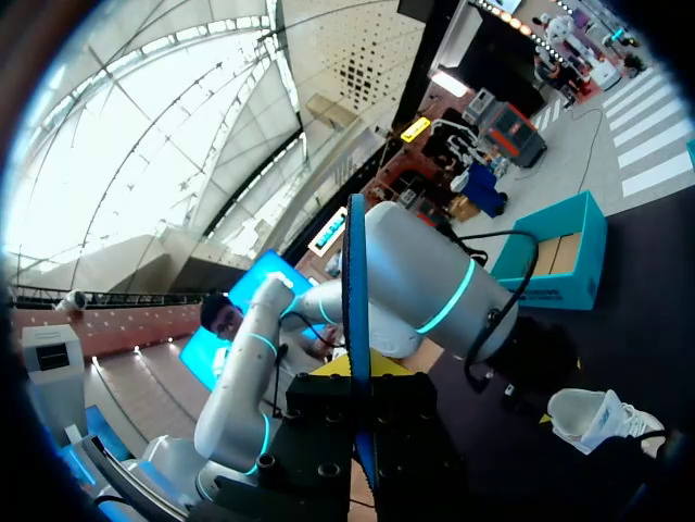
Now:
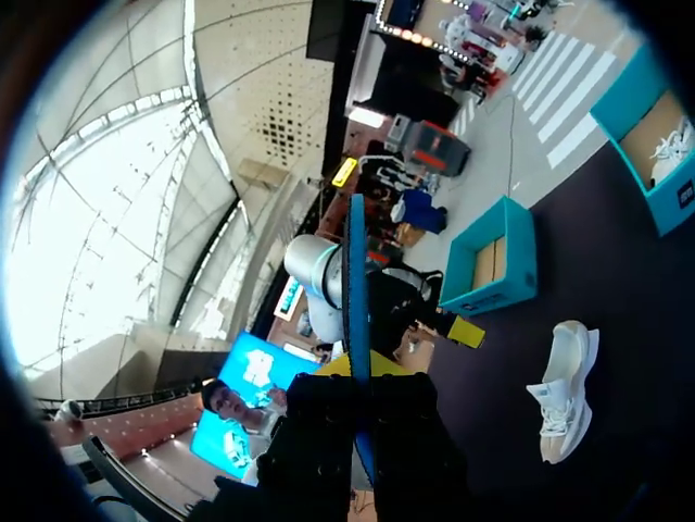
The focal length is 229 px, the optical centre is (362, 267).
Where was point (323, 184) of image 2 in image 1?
[390, 135]
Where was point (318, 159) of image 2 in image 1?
[391, 111]
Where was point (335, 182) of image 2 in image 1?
[403, 136]
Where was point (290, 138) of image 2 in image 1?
[367, 85]
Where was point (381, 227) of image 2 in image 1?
[437, 194]
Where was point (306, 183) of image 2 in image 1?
[374, 131]
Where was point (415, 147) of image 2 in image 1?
[493, 125]
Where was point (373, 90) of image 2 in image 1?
[461, 60]
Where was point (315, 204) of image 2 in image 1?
[377, 153]
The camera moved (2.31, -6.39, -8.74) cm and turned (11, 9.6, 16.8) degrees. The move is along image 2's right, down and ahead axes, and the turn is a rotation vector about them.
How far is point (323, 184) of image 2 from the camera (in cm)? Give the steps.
Match in image 1: (390, 135)
Lens distortion: too large to triangulate
Estimated depth ≈ 678.8 cm
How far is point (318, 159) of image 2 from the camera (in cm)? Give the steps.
Match in image 1: (391, 111)
Lens distortion: too large to triangulate
Estimated depth ≈ 599.3 cm
